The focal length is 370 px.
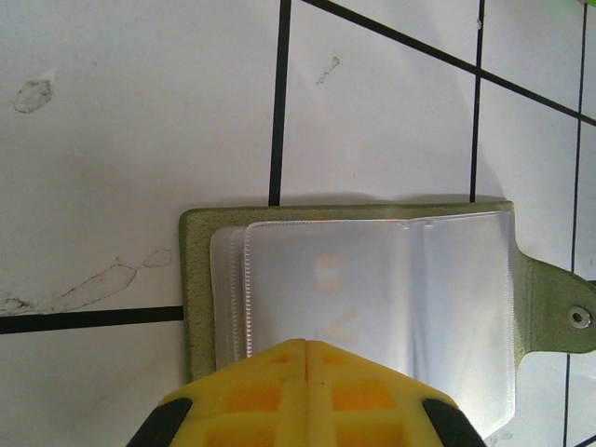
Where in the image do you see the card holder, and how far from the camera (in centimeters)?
[372,279], 11.9 centimeters

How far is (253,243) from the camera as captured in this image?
103mm

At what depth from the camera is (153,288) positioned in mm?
96

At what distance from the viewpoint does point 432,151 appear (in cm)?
15.0

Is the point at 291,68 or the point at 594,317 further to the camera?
the point at 594,317

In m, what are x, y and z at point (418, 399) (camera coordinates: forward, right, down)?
(0.064, 0.021, 0.030)

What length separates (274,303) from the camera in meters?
0.104

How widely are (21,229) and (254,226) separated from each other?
5.5 cm

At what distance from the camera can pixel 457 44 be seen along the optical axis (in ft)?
0.514

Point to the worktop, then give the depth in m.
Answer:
(140,112), 0.093 m

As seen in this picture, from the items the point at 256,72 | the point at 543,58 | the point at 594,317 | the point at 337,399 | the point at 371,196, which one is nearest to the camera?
the point at 337,399

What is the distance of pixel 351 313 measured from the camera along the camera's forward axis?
0.379ft

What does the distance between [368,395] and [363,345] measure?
47 millimetres

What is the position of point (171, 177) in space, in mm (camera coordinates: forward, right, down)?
(98, -33, -13)

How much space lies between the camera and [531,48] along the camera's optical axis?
0.186 m

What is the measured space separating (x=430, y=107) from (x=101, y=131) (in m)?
0.121

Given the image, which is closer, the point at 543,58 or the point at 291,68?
the point at 291,68

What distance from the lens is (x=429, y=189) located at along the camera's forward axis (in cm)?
14.9
